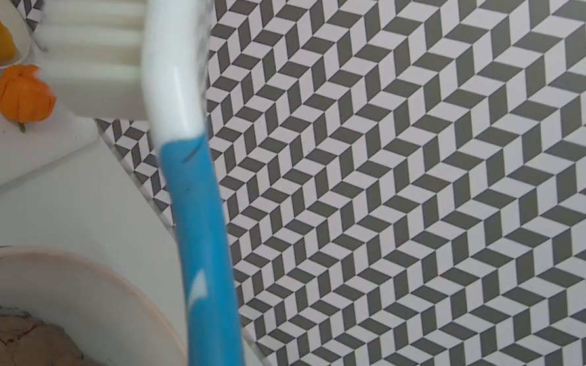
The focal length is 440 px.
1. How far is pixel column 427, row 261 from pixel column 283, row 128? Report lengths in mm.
Roughly 212 millimeters.
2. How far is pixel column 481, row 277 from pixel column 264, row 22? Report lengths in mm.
Roughly 355 millimeters.
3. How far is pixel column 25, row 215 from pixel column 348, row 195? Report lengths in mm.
Roughly 375 millimeters.
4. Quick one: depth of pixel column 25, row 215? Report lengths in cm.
Looks like 44.1 centimeters.
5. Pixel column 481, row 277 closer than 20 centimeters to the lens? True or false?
False
